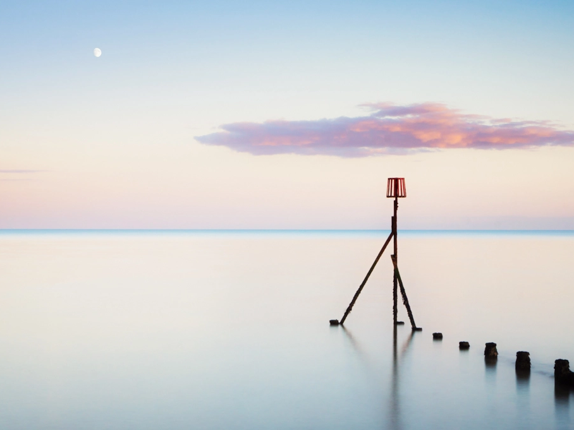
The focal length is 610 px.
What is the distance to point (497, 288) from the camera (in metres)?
41.2

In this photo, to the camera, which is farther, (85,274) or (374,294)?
(85,274)

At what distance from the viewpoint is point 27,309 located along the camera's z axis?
1174 inches

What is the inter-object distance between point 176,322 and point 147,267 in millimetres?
31873

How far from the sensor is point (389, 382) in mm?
17323

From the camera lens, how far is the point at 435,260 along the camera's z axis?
234 feet

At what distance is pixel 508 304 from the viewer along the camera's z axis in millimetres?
34039

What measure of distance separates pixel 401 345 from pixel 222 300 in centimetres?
1487

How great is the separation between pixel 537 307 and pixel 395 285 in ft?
40.1

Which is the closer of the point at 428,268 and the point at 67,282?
the point at 67,282

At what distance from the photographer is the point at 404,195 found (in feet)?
77.3

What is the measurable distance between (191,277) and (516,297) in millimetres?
24318

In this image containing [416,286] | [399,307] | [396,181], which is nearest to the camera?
[396,181]

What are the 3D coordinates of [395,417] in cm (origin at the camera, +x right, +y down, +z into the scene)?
(250, 469, 1424)

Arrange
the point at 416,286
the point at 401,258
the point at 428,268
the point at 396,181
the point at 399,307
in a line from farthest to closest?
the point at 401,258
the point at 428,268
the point at 416,286
the point at 399,307
the point at 396,181

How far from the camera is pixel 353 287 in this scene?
1632 inches

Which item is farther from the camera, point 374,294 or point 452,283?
point 452,283

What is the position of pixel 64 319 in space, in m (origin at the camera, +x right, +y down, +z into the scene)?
(-9.86, 4.66, 26.79)

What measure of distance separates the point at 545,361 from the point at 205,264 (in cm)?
4715

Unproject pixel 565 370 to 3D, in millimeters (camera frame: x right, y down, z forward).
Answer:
(7129, 4001, 15949)

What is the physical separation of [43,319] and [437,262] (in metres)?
48.4

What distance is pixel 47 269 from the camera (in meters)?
52.9

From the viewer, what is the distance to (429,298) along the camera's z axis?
119 feet
